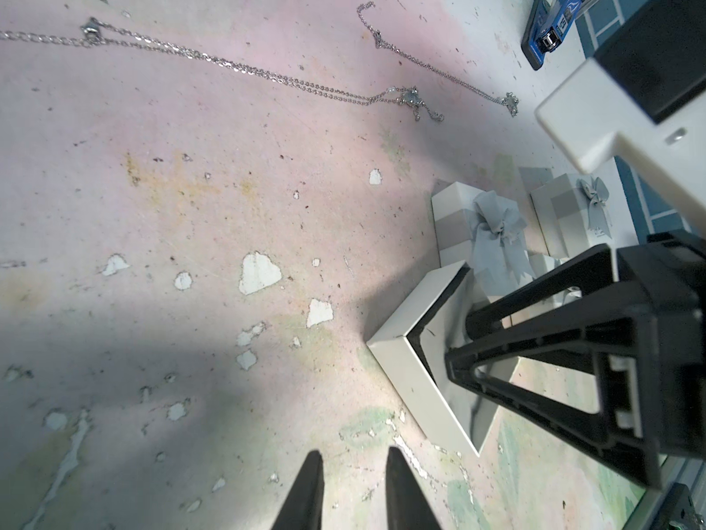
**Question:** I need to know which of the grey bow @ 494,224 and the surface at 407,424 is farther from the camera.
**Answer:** the grey bow @ 494,224

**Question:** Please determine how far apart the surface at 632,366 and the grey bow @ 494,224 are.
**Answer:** ~127 millimeters

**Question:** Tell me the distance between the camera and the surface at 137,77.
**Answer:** ~131 millimeters

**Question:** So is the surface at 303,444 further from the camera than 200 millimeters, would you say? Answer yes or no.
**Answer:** no

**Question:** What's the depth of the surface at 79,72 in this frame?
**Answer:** ~121 millimeters

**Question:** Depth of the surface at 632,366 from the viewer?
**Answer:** ~91 millimeters

